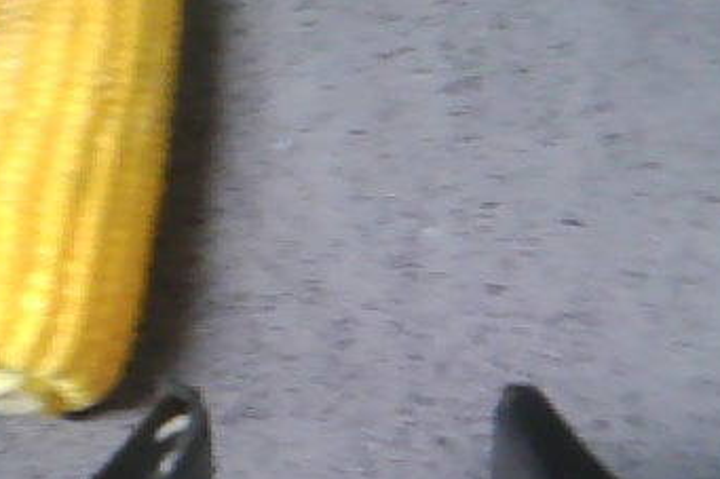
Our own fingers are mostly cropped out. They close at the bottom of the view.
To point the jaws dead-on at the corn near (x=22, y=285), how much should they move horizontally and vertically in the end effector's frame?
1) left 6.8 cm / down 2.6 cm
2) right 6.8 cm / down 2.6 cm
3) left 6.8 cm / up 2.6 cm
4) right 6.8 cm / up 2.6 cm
1
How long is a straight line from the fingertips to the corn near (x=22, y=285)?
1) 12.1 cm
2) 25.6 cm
1
